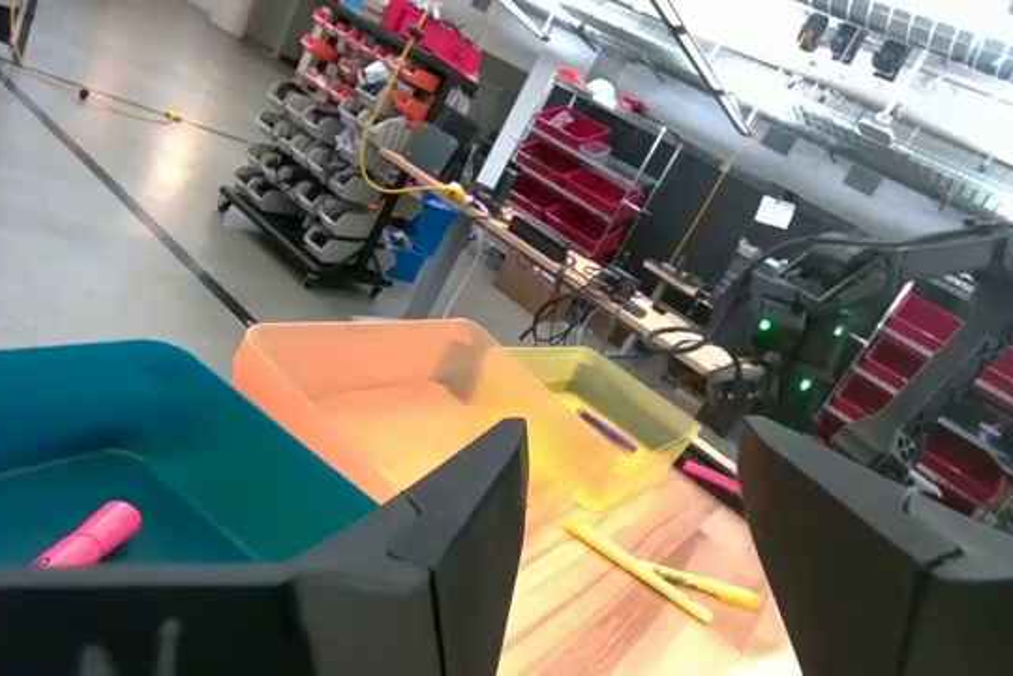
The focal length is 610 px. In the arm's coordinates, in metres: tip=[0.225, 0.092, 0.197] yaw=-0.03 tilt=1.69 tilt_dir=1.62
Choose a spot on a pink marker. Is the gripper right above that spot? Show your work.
Pink marker: pixel (113, 524)
Going straight down, the gripper lands: below the image
Error right in the image: about -0.138 m
Error up in the image: about 0.139 m
Image right, in the arm's axes = (cos(yaw), sin(yaw)) = (cos(-0.03), sin(-0.03)) = (1.000, -0.030)
Image up, in the arm's axes = (-sin(yaw), cos(yaw)) = (0.030, 1.000)
Move = error right * image right + error up * image up = -0.138 * (1.000, -0.030) + 0.139 * (0.030, 1.000) = (-0.134, 0.143) m
Target = tip + move = (0.225, 0.092) + (-0.134, 0.143) = (0.091, 0.235) m
Length of the move = sqrt((-0.134)^2 + 0.143^2) = 0.196 m
Lined up (within 0.02 m)? 0.196 >= 0.02, so no
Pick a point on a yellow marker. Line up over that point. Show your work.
Yellow marker: pixel (601, 543)
Going straight down, the gripper lands: below the image
Error right in the image: about 0.120 m
Error up in the image: about 0.352 m
Image right, in the arm's axes = (cos(yaw), sin(yaw)) = (cos(-0.03), sin(-0.03)) = (1.000, -0.030)
Image up, in the arm's axes = (-sin(yaw), cos(yaw)) = (0.030, 1.000)
Move = error right * image right + error up * image up = 0.120 * (1.000, -0.030) + 0.352 * (0.030, 1.000) = (0.131, 0.348) m
Target = tip + move = (0.225, 0.092) + (0.131, 0.348) = (0.356, 0.440) m
Length of the move = sqrt(0.131^2 + 0.348^2) = 0.372 m
Already lined up (within 0.02 m)? 0.372 >= 0.02, so no
